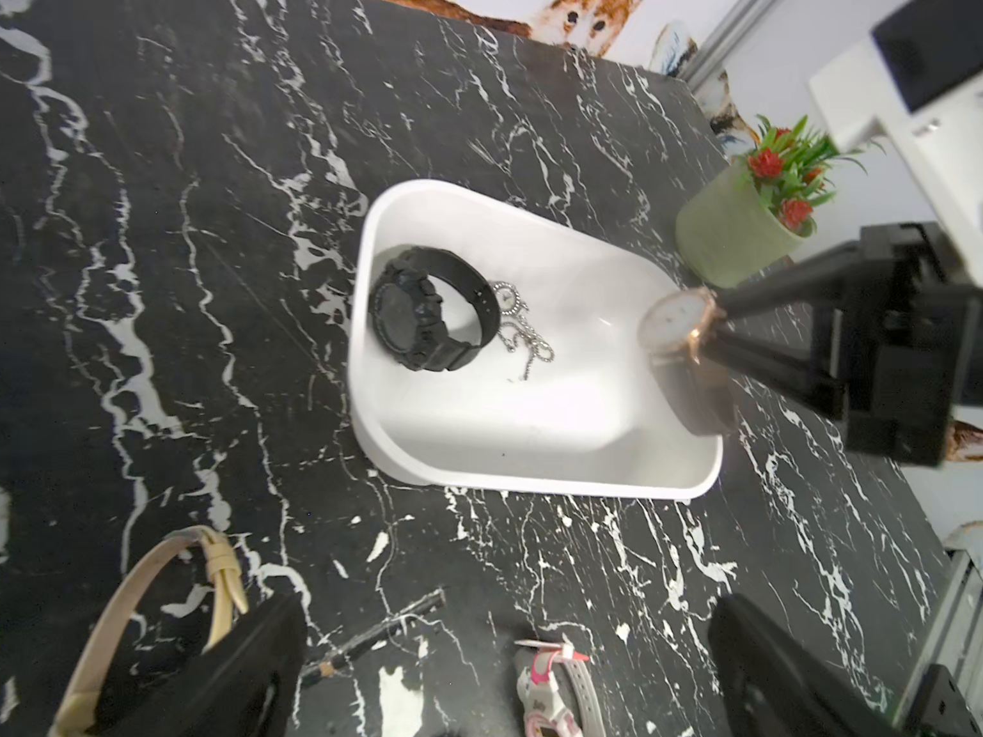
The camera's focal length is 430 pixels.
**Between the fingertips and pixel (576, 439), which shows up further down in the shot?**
the fingertips

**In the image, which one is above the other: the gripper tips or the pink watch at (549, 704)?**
the gripper tips

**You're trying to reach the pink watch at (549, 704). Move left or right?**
right

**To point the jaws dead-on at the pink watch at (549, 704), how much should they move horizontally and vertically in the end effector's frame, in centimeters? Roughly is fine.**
right: 2 cm, down: 15 cm

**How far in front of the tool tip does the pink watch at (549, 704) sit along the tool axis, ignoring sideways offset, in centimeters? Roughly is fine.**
6 cm

